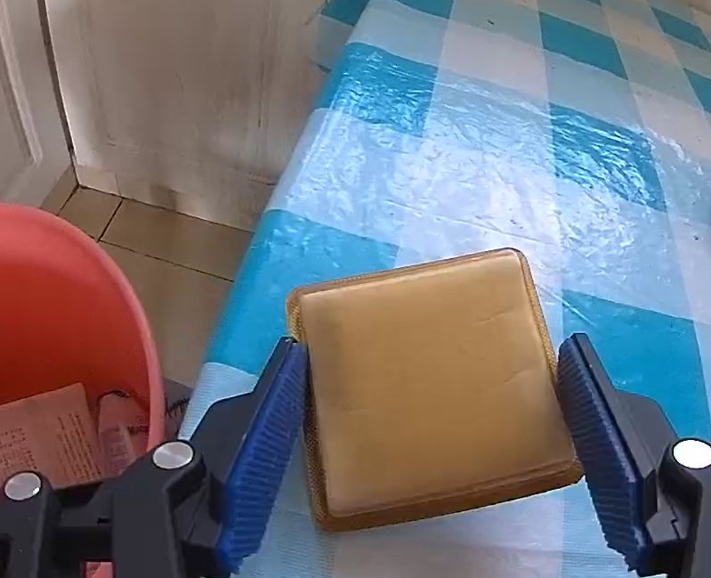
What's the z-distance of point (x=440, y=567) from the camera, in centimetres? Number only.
11.8
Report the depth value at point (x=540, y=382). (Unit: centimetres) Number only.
11.6
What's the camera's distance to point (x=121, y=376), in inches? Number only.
12.8
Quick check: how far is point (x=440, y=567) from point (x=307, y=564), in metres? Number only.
0.031
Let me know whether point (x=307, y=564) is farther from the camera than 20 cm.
no
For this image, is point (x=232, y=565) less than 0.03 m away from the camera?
no
